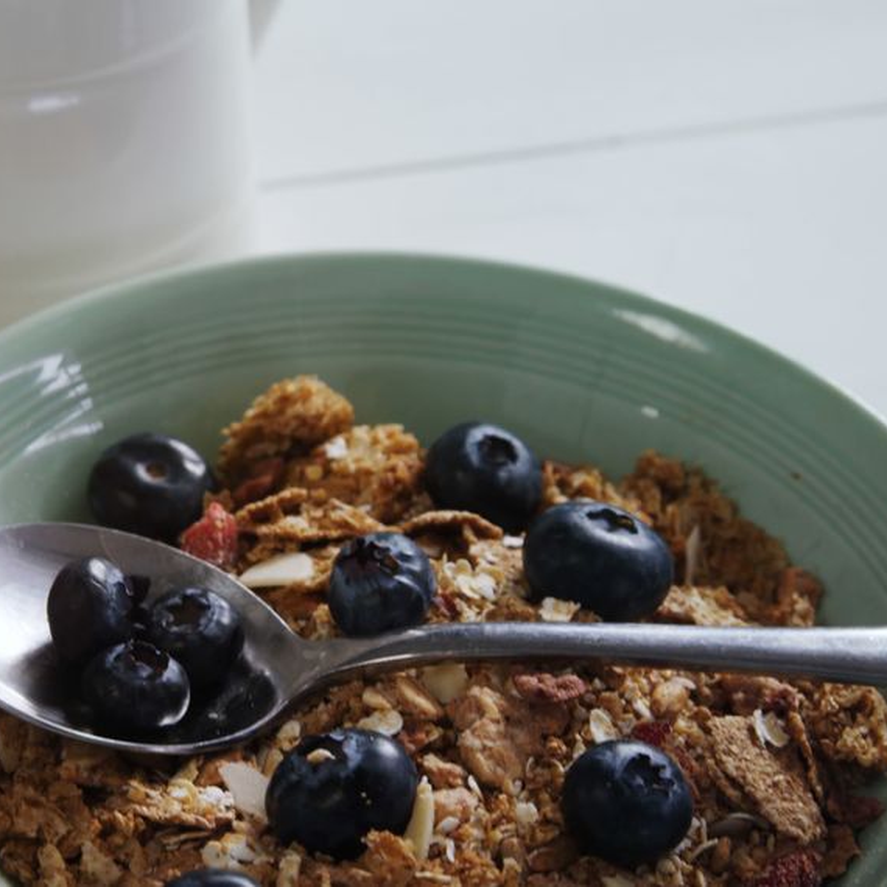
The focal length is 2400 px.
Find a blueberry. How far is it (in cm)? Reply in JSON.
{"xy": [598, 560], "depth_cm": 29.5}
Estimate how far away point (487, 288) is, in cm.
33.5
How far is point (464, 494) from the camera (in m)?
0.32
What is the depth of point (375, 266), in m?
0.34
